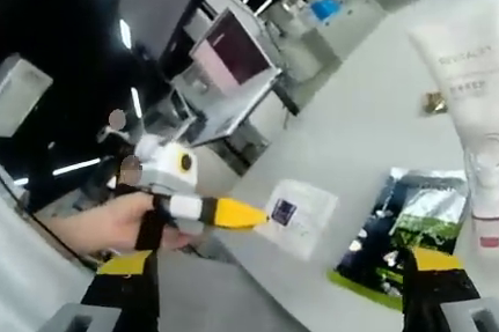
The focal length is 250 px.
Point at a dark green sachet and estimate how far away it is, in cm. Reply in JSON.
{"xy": [403, 233], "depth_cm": 21.6}
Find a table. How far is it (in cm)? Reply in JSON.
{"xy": [374, 118], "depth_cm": 42.7}
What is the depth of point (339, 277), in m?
0.23
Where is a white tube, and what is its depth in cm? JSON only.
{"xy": [477, 112], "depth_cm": 10.4}
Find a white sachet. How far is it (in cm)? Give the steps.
Pixel: (298, 216)
Opposite edges: (280, 248), (311, 185)
Span in pixels = sqrt((311 - 280)^2 + (248 - 185)^2) = 70 px
Actual span ≈ 6.6 cm
Depth = focal length * actual span / span in pixels = 250 * 6.6 / 70 = 23.6 cm
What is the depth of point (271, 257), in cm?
32.8
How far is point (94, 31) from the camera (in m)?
2.16
